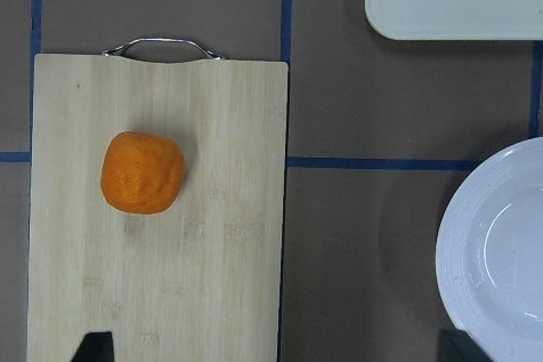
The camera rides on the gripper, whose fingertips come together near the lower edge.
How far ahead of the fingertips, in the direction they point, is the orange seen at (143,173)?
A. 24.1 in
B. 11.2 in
B
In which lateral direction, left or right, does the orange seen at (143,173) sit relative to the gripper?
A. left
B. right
A
